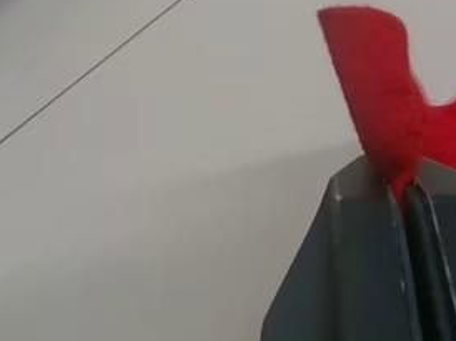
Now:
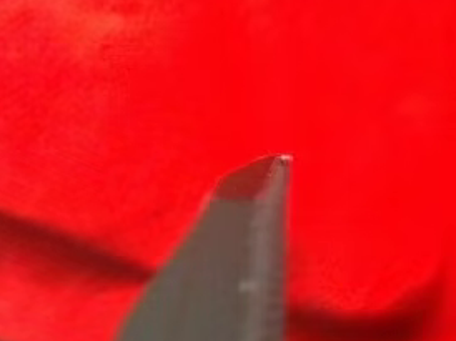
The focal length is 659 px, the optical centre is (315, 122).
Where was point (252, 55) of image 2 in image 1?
out of view
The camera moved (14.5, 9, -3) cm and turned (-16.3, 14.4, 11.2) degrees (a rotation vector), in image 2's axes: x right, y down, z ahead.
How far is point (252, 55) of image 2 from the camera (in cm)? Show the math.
In image 1: out of view, so can't triangulate
Estimated depth ~ 12.3 cm
